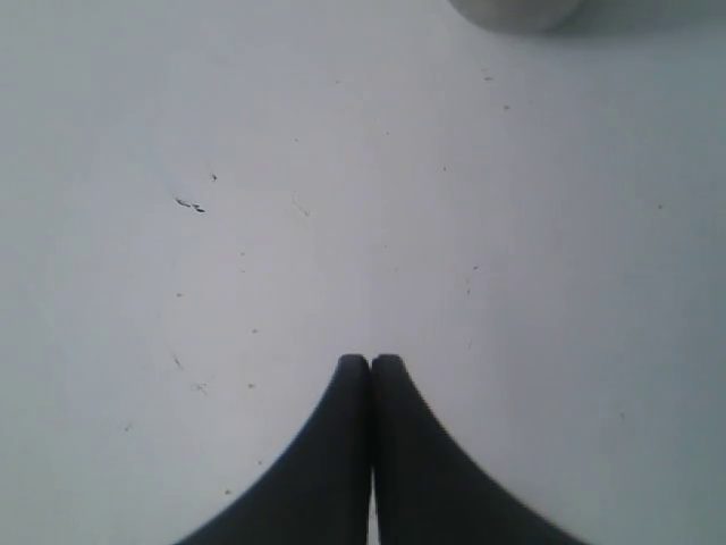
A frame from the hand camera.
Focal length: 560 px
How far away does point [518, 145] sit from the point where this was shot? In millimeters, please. 243 millimeters
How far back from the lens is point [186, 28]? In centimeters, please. 26 centimeters
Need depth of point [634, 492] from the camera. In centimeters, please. 22 centimeters
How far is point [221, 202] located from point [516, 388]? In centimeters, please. 15 centimeters
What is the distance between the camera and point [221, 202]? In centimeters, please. 25 centimeters
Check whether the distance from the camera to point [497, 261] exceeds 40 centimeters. no
